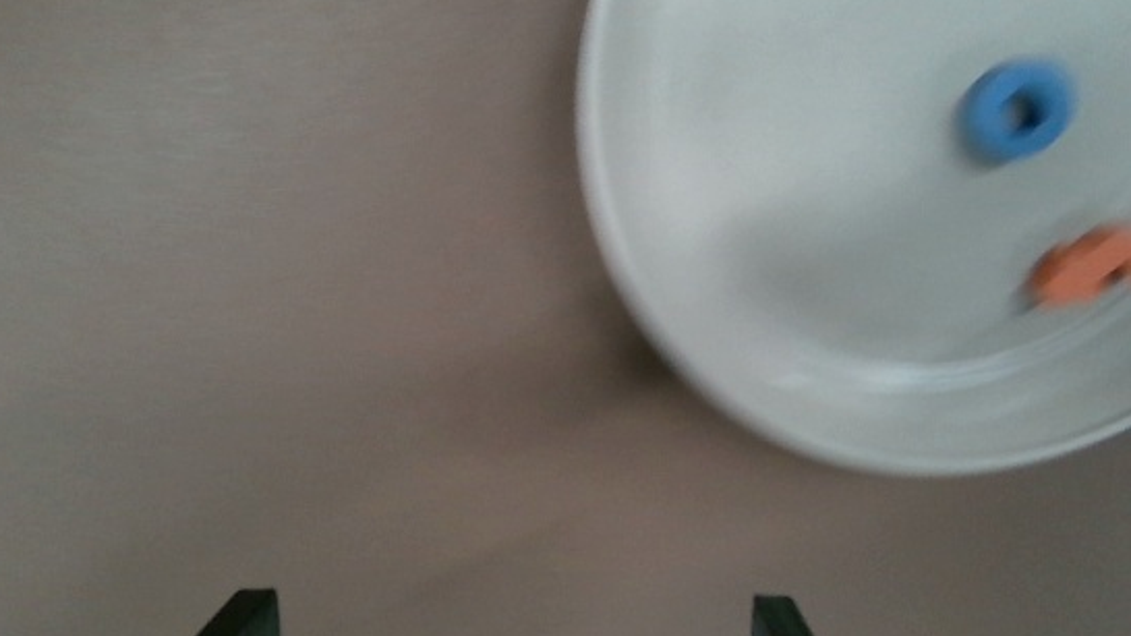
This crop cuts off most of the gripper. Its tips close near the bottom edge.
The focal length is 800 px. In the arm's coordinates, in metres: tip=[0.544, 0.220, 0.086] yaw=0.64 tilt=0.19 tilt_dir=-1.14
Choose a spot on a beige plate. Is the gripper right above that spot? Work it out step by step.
Beige plate: pixel (736, 297)
Spot straight below the gripper: (548, 427)
Error right in the picture ≈ 0.054 m
Error up in the picture ≈ 0.044 m
Picture right, in the arm's axes = (cos(yaw), sin(yaw)) = (cos(0.64), sin(0.64)) = (0.802, 0.597)
Picture up, in the arm's axes = (-sin(yaw), cos(yaw)) = (-0.597, 0.802)
Move = error right × picture right + error up × picture up = 0.054 × (0.802, 0.597) + 0.044 × (-0.597, 0.802) = (0.017, 0.068) m
New position = tip + move = (0.544, 0.220) + (0.017, 0.068) = (0.561, 0.288) m
Length of the move = √(0.017² + 0.068²) = 0.070 m
Lined up (within 0.02 m)? 0.070 ≥ 0.02, so no
